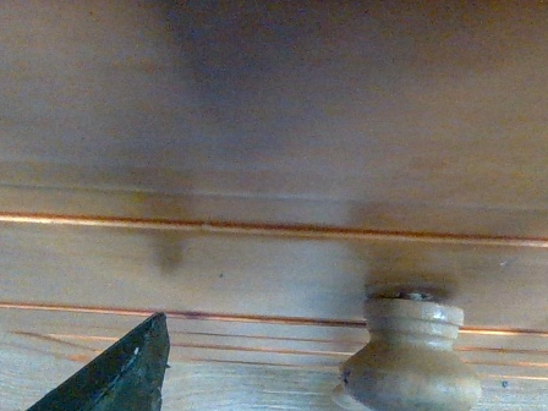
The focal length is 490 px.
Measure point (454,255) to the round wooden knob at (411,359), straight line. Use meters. ~0.022 metres
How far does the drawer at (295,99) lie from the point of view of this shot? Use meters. ~0.042 metres
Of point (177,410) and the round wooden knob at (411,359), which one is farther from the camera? Point (177,410)
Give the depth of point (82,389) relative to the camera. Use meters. ~0.077 metres
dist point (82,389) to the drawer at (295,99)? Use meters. ~0.060 metres
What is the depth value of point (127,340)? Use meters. ~0.090 metres
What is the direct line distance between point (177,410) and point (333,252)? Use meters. ~0.361 metres
